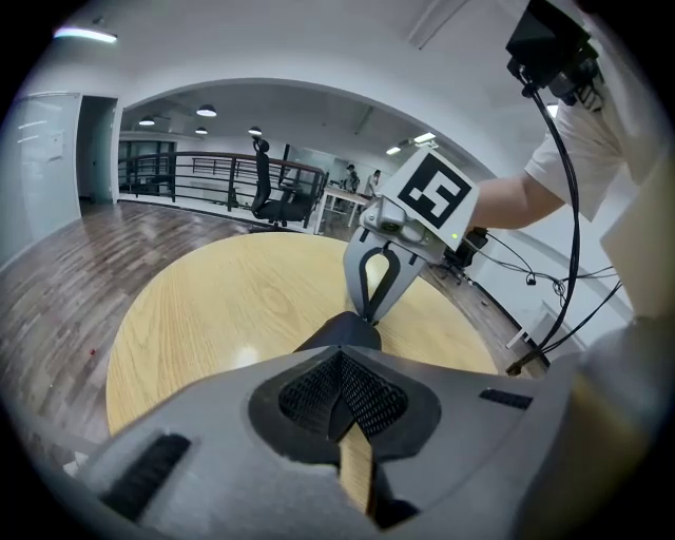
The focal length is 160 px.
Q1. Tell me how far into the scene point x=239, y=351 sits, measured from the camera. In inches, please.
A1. Approx. 5.4 inches

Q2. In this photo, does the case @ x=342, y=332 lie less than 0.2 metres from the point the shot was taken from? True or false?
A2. True

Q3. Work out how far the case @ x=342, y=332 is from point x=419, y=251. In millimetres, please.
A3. Approx. 125 millimetres

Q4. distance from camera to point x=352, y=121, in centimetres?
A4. Approx. 372.3 centimetres

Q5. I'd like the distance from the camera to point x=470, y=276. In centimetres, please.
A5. Approx. 324.5 centimetres

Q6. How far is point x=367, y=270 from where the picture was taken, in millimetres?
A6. Approx. 373 millimetres

